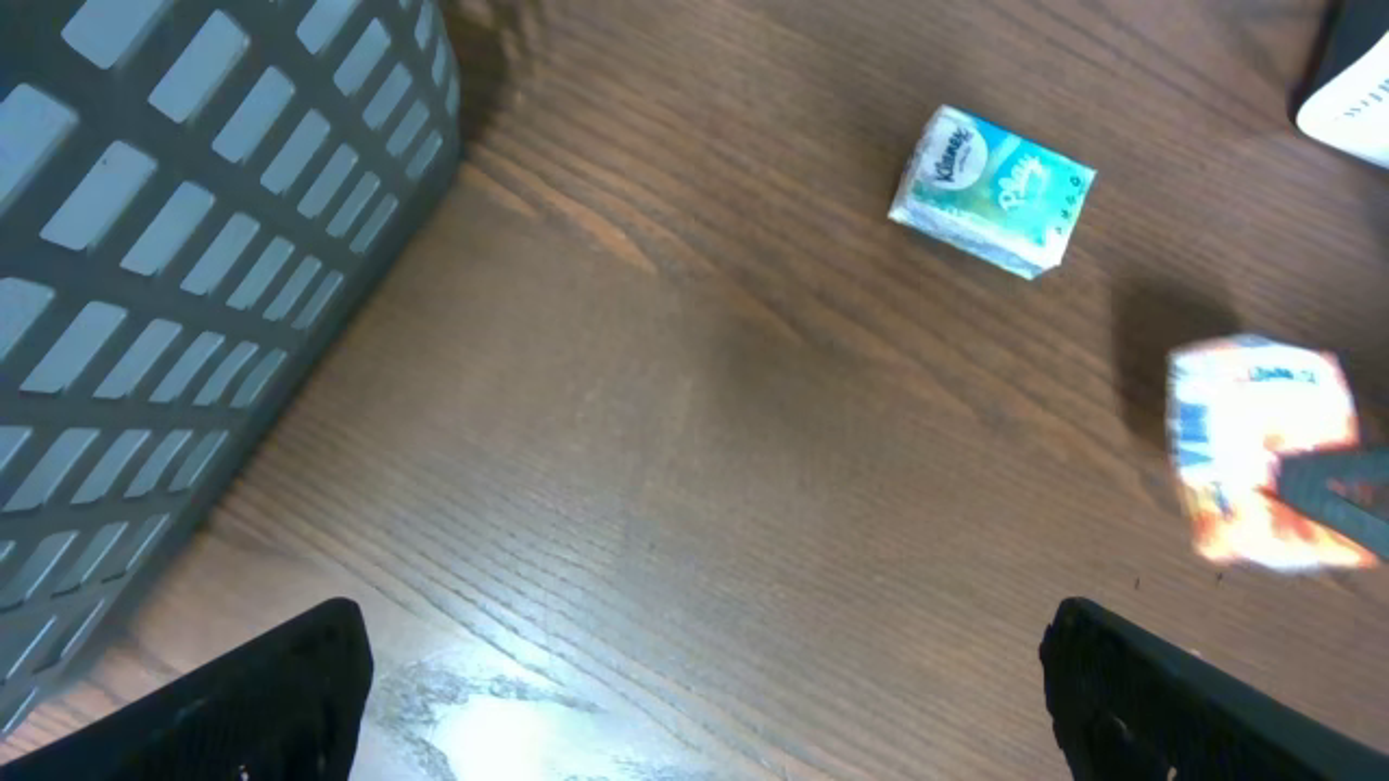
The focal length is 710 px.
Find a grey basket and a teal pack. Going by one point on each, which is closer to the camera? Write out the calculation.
Grey basket: pixel (228, 131), depth: about 17.7 cm
Teal pack: pixel (990, 194), depth: about 30.6 cm
Comparison: 17.7 < 30.6
Closer to the camera: grey basket
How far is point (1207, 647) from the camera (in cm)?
31.1
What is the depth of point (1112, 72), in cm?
34.8
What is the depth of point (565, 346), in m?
0.323
